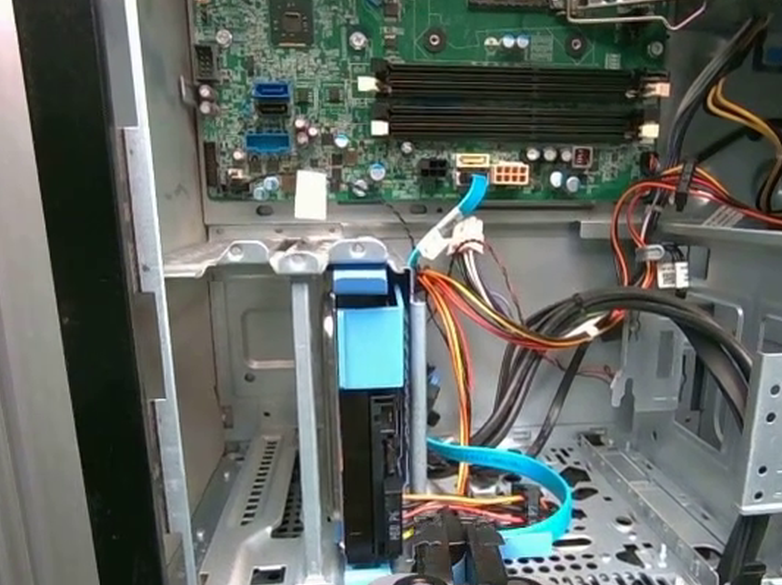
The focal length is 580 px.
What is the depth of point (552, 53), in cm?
30.3
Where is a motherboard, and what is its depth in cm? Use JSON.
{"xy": [399, 85], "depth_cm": 29.2}
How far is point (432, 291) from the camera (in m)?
0.291
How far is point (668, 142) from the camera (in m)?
0.314
